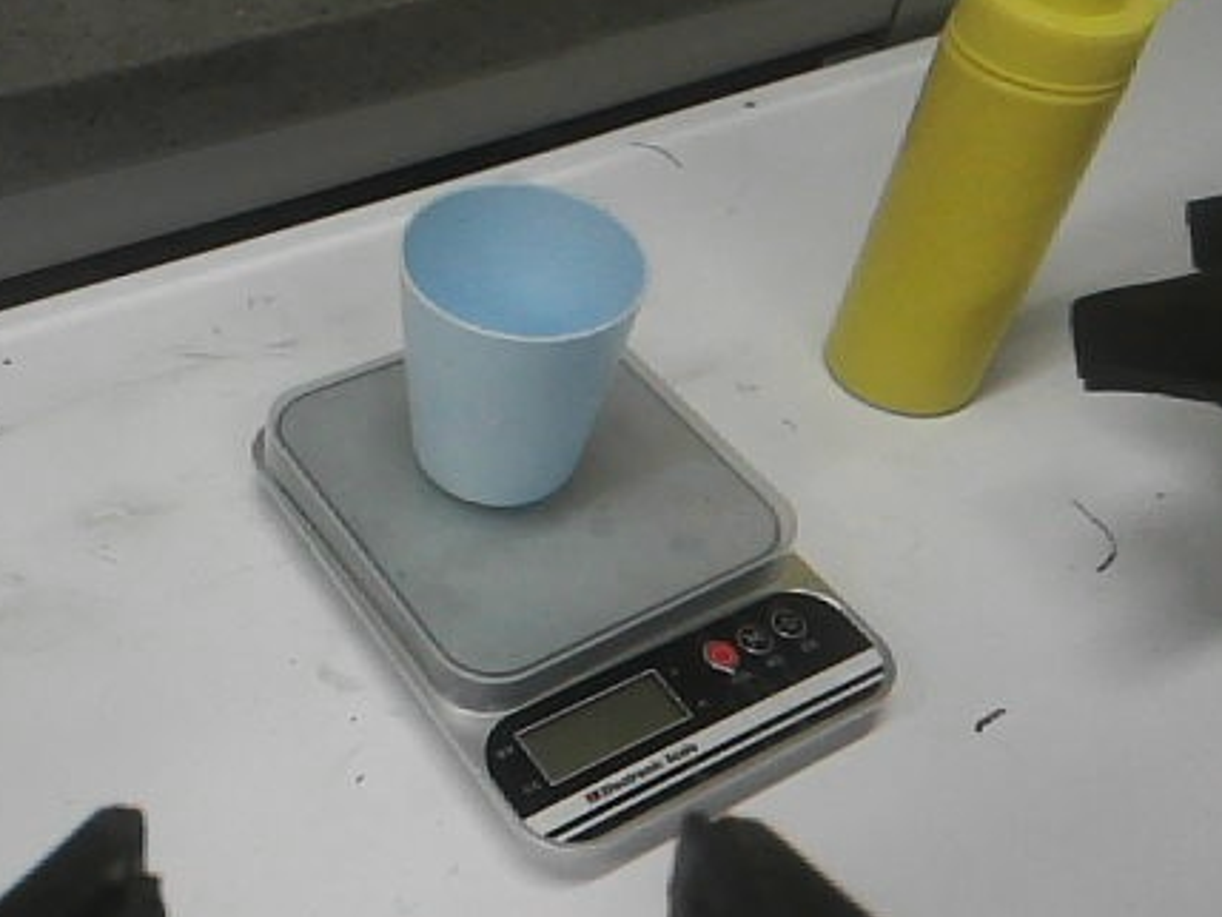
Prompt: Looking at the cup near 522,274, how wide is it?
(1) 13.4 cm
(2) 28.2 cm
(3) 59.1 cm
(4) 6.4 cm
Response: (4) 6.4 cm

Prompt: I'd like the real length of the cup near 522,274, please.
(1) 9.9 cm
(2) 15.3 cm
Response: (1) 9.9 cm

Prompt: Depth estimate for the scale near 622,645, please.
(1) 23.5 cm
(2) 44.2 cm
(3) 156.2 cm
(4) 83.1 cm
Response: (2) 44.2 cm

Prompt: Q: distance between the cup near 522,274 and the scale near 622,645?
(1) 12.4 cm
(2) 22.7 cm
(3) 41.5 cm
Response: (1) 12.4 cm

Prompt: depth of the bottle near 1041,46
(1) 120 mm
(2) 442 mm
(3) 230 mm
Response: (2) 442 mm

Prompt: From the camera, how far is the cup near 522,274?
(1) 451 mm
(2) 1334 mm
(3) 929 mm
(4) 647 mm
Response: (1) 451 mm

